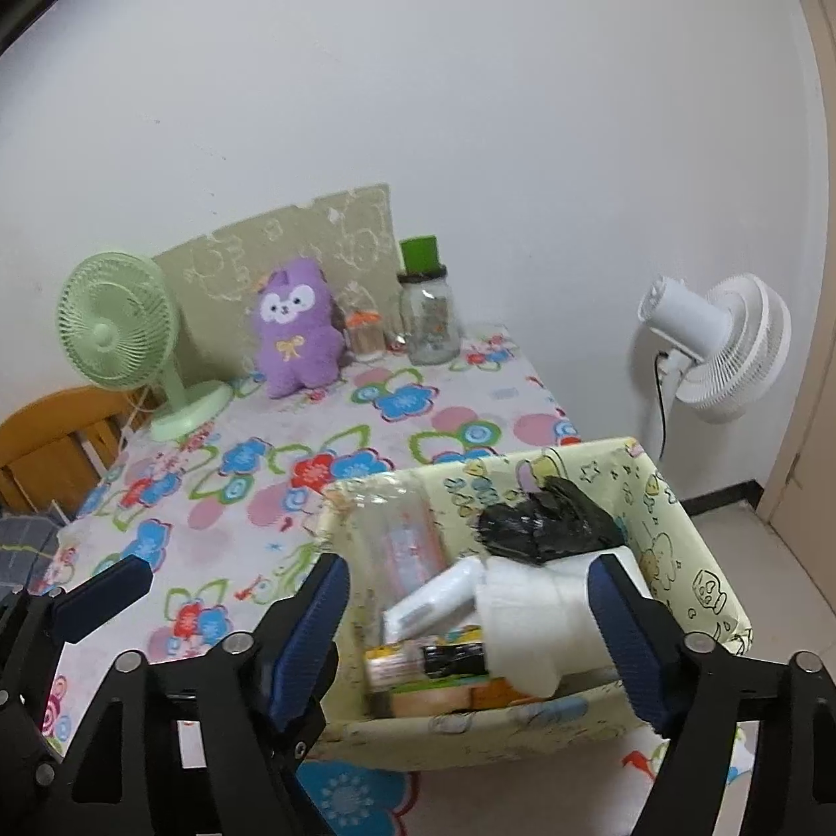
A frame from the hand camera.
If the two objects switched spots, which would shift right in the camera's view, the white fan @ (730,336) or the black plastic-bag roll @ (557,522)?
The black plastic-bag roll
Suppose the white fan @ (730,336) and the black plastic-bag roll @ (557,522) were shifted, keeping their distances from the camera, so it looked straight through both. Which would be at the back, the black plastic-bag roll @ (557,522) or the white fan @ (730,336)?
The white fan
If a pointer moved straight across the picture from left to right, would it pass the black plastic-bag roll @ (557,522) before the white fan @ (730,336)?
Yes
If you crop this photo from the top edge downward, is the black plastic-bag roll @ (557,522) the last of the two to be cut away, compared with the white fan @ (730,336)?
Yes
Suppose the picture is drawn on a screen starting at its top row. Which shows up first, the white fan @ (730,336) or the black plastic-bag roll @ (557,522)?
The white fan
